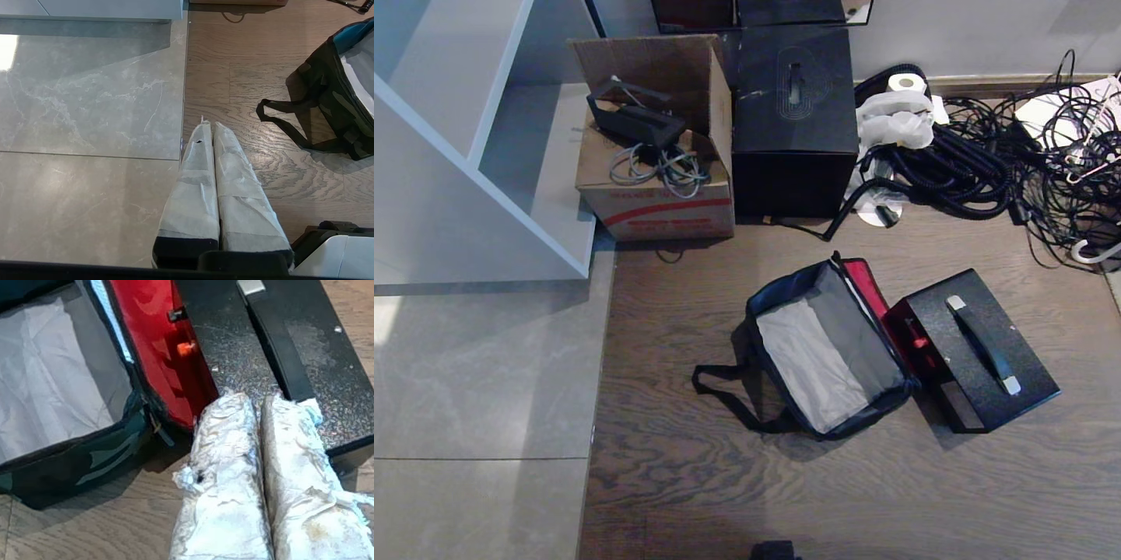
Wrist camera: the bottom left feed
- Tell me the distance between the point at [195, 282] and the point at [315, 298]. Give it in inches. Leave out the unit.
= 5.5
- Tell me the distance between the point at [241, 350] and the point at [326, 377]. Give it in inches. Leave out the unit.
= 3.9
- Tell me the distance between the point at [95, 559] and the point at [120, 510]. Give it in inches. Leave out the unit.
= 2.7
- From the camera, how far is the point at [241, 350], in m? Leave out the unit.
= 0.606
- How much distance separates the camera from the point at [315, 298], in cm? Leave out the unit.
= 62.4
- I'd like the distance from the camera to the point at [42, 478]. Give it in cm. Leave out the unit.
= 60.2
